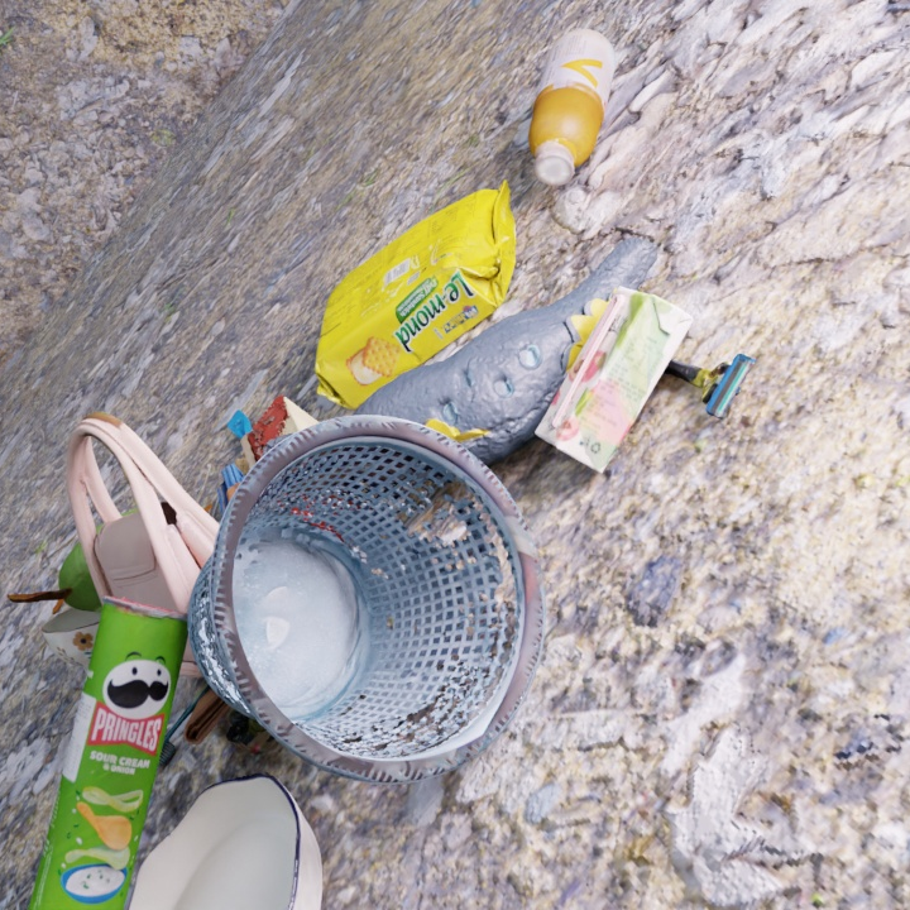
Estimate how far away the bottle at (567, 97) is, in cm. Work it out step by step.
Endpoints: (588, 28), (549, 185)
Actual size ≈ 15.5 cm
Size in the image = √((588 − 549)² + (185 − 28)²) = 162 px
Focal length ≈ 1160 px
Depth = focal length × actual size / size in the image = 1160 × 15.5 / 162 = 111.0 cm
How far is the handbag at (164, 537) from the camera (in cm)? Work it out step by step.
Endpoints: (67, 455), (191, 591)
Actual size ≈ 15.7 cm
Size in the image = √((191 − 67)² + (591 − 455)²) = 184 px
Depth = focal length × actual size / size in the image = 1160 × 15.7 / 184 = 99.0 cm
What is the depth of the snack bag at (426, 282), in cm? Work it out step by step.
Endpoints: (314, 369), (514, 222)
Actual size ≈ 24.6 cm
Size in the image = √((514 − 314)² + (369 − 222)²) = 248 px
Depth = focal length × actual size / size in the image = 1160 × 24.6 / 248 = 115.1 cm
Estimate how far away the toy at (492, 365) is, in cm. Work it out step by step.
Endpoints: (360, 413), (649, 238)
Actual size ≈ 26.3 cm
Size in the image = √((649 − 360)² + (413 − 238)²) = 338 px
Depth = focal length × actual size / size in the image = 1160 × 26.3 / 338 = 90.3 cm
